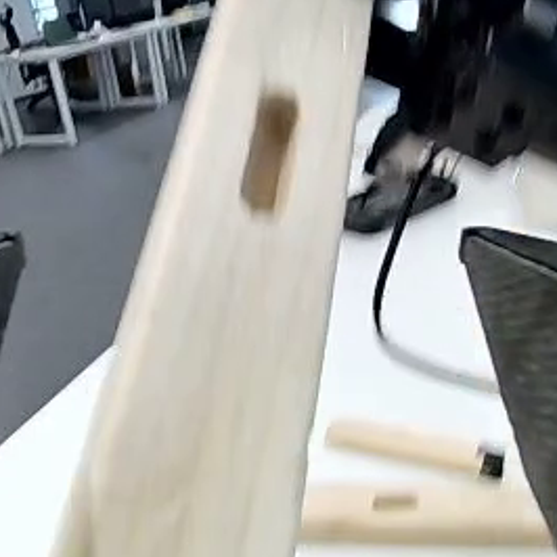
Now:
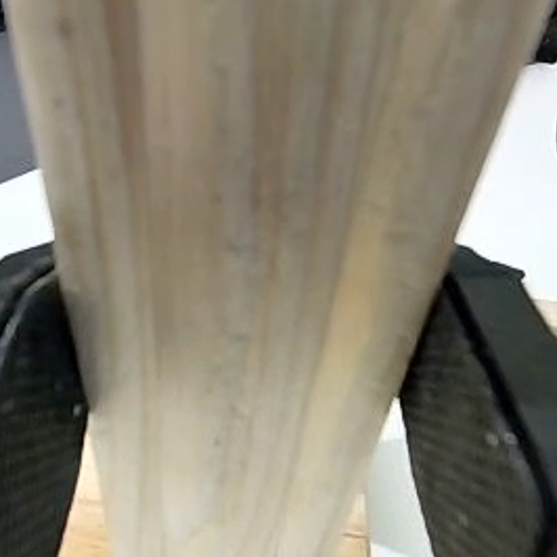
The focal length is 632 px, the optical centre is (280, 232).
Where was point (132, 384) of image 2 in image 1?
out of view
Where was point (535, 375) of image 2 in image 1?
on the gripper
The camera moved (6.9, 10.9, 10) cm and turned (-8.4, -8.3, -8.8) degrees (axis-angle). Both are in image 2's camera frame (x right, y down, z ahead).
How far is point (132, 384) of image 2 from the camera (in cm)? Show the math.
Match in image 1: out of view, so can't triangulate
Estimated depth ~ 7.4 cm
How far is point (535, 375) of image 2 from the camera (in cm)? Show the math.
Match in image 1: it moves with the camera, so can't triangulate
Estimated depth ~ 6.1 cm
